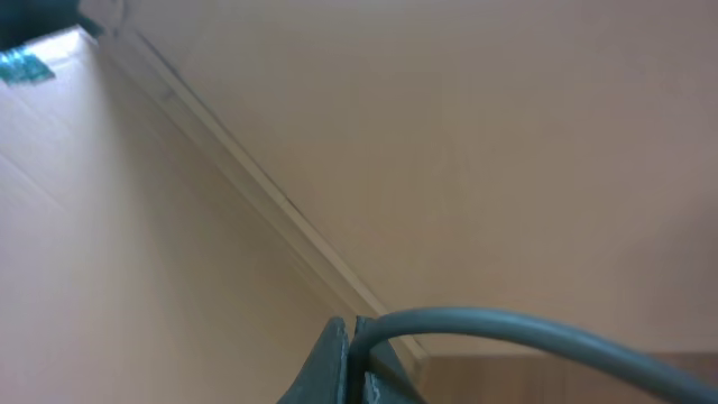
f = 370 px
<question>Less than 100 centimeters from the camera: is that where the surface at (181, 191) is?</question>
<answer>Yes</answer>
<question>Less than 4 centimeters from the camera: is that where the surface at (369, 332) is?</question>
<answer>No</answer>
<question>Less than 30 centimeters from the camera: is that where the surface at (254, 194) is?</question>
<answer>No</answer>
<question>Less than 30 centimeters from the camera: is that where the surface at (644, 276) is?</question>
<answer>No</answer>
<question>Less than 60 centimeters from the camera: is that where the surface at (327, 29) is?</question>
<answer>Yes</answer>
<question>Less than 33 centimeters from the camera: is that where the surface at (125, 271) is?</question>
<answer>No</answer>
